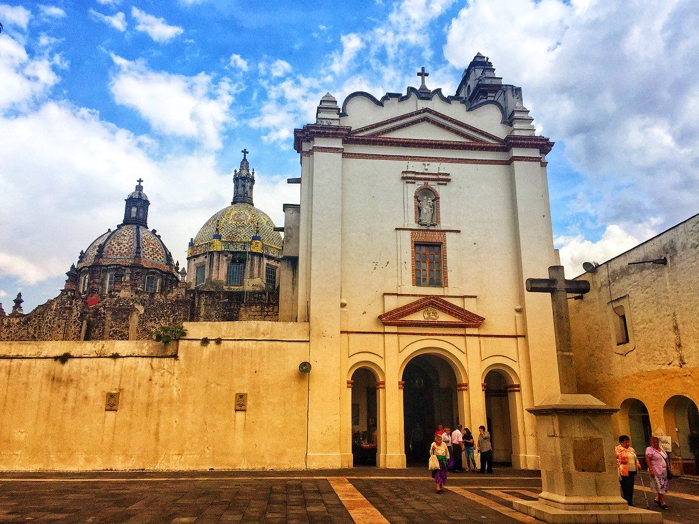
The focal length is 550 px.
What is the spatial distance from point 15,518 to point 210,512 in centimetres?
302

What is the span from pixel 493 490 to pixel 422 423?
964 cm

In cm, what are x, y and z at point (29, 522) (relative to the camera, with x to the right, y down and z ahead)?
(-482, 394, 824)

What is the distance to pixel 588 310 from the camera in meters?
20.7

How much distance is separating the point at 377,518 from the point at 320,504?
1.76 metres

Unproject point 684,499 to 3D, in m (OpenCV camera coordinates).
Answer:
(7.09, 5.02, 11.56)

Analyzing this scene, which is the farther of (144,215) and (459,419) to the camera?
(144,215)

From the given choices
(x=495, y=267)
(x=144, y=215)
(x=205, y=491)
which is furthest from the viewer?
(x=144, y=215)

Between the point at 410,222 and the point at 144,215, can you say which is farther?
the point at 144,215

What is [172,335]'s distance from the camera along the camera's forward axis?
17.6 metres

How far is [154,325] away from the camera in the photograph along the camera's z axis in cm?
2888

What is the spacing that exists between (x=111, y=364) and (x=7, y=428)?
11.5 ft

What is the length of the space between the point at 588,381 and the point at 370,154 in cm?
1192

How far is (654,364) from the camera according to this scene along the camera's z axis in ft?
56.0

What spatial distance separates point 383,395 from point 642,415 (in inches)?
350

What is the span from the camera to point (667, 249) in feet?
55.0

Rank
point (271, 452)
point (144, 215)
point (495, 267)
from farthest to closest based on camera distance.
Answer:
point (144, 215), point (495, 267), point (271, 452)

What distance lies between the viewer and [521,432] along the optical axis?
18.3 metres

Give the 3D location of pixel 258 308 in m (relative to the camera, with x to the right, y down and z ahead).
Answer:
(-4.65, 2.39, 27.89)

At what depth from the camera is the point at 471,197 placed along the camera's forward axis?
20.8 m

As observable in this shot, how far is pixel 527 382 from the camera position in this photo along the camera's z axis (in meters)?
18.9

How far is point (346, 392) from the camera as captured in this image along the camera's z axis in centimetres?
1803

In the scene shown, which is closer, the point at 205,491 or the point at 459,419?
the point at 205,491
